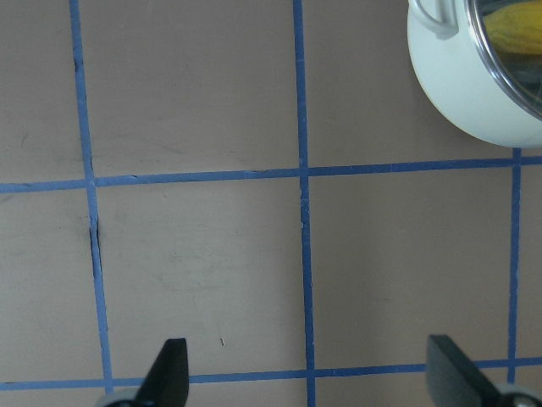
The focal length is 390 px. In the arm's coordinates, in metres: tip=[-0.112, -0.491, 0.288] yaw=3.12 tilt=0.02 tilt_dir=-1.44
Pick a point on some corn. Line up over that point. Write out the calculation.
Corn: at (514, 25)
Spot straight below the gripper: (285, 232)
Offset right in the picture ≈ 0.199 m
Offset up in the picture ≈ 0.194 m
Picture right, in the arm's axes = (cos(yaw), sin(yaw)) = (cos(3.12), sin(3.12)) = (-1.000, 0.022)
Picture up, in the arm's axes = (-sin(yaw), cos(yaw)) = (-0.022, -1.000)
Move = offset right * picture right + offset up * picture up = 0.199 * (-1.000, 0.022) + 0.194 * (-0.022, -1.000) = (-0.203, -0.190) m
New position = tip + move = (-0.112, -0.491) + (-0.203, -0.190) = (-0.315, -0.681) m
Distance to move = sqrt((-0.203)^2 + (-0.190)^2) = 0.278 m
Already lined up (within 0.02 m)? 0.278 >= 0.02, so no
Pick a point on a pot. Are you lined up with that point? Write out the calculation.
Pot: at (484, 88)
Spot straight below the gripper: (285, 232)
Offset right in the picture ≈ 0.158 m
Offset up in the picture ≈ 0.134 m
Picture right, in the arm's axes = (cos(yaw), sin(yaw)) = (cos(3.12), sin(3.12)) = (-1.000, 0.022)
Picture up, in the arm's axes = (-sin(yaw), cos(yaw)) = (-0.022, -1.000)
Move = offset right * picture right + offset up * picture up = 0.158 * (-1.000, 0.022) + 0.134 * (-0.022, -1.000) = (-0.161, -0.131) m
New position = tip + move = (-0.112, -0.491) + (-0.161, -0.131) = (-0.273, -0.622) m
Distance to move = sqrt((-0.161)^2 + (-0.131)^2) = 0.208 m
Lined up (within 0.02 m)? 0.208 >= 0.02, so no
